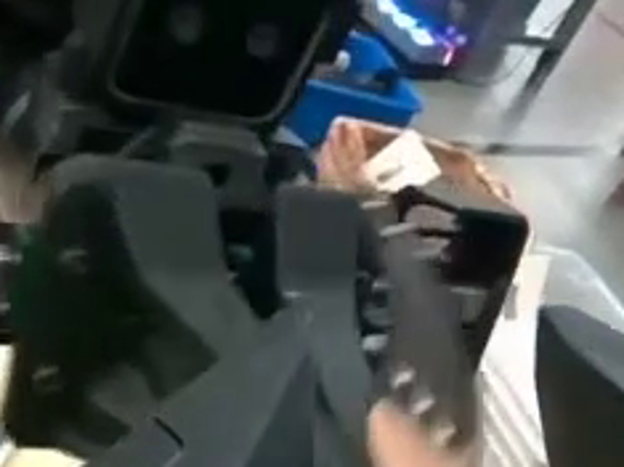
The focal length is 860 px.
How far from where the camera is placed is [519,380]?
158.2 cm

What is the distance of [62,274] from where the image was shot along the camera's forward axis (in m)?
0.156

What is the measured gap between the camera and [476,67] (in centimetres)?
383.4

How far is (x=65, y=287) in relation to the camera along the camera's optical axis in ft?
0.514

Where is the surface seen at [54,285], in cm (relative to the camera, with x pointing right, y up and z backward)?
(-4.6, -0.9, -15.6)

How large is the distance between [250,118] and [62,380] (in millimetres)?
74

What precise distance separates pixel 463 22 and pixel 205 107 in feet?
12.038

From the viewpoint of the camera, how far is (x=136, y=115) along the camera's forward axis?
19.0cm

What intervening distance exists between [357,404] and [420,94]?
10.720ft

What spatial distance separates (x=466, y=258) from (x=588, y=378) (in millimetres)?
139

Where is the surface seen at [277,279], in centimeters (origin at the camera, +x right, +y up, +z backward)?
(-0.7, -0.9, -16.8)

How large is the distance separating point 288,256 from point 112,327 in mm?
36

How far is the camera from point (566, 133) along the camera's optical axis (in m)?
3.620

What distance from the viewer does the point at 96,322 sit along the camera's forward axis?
15.9cm

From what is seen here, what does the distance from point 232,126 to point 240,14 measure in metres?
0.027

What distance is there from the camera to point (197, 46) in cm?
18.5

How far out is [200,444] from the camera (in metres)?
0.073

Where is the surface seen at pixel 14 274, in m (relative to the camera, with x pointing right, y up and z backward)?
(-0.054, -0.007, -0.159)
